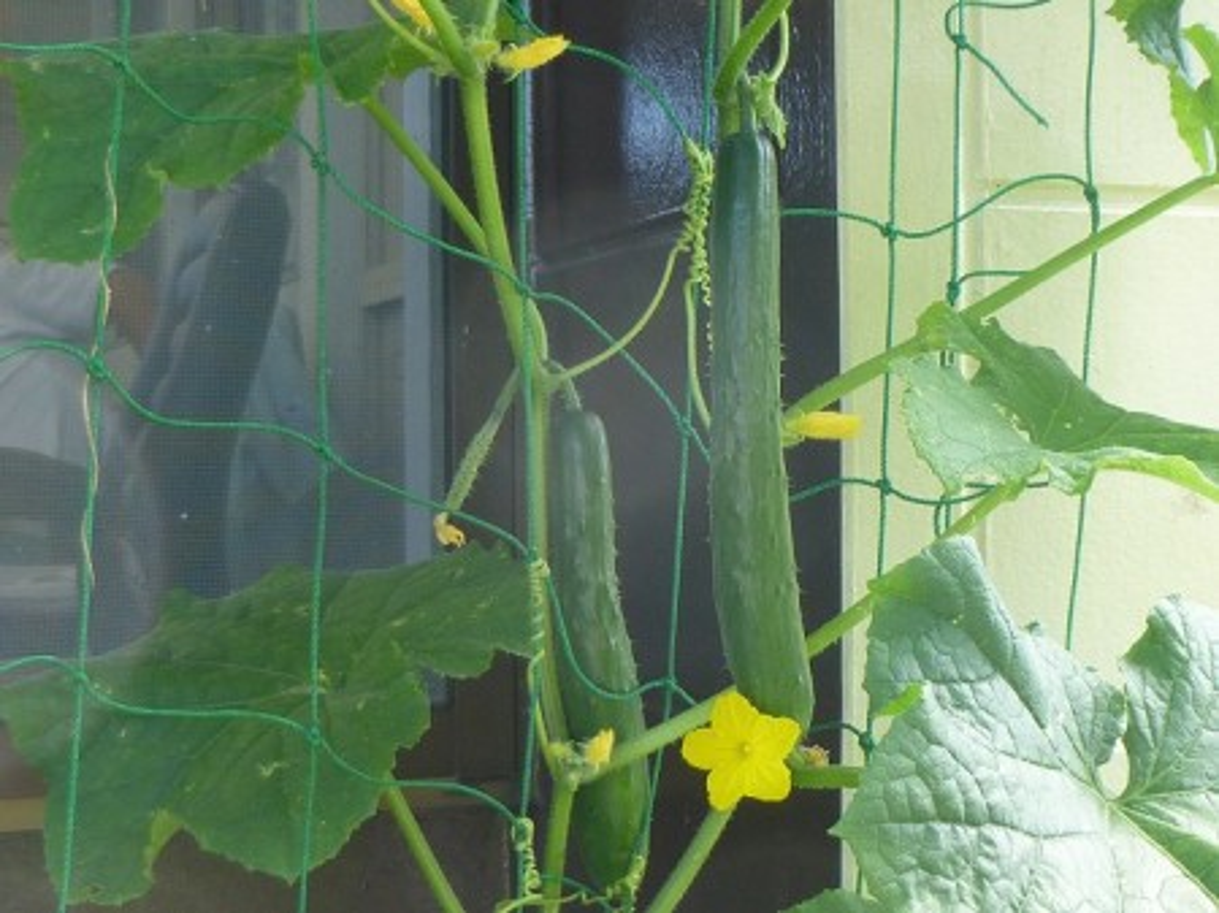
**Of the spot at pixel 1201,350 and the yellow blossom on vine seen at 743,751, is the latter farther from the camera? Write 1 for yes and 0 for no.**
0

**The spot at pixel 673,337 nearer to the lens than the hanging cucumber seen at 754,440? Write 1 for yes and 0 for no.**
0

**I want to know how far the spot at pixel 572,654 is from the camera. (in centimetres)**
110

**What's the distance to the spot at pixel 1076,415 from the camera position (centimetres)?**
111

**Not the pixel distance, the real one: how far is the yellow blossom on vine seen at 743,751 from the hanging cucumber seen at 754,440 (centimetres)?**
12

